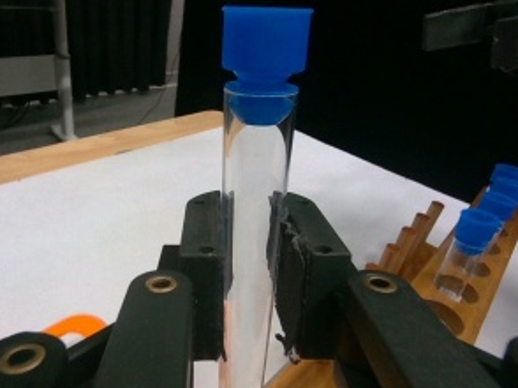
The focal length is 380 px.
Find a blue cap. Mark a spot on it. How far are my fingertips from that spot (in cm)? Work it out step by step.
Where the fingertips would meet: pixel (244, 237), depth ~ 11.4 cm
Blue cap: pixel (476, 226), depth ~ 17.9 cm
Forward = object depth - fingertip depth = 17.9 - 11.4 = 6.5 cm
Right of the fingertips ~ 11.5 cm
Down from the fingertips ~ -0.1 cm
Distance = sqrt(forward**2 + right**2 + down**2) = sqrt(6.5**2 + 11.5**2 + (-0.1)**2) = 13.2 cm
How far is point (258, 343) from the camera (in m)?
0.09
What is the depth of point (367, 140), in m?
0.99
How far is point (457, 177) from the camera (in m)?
0.86
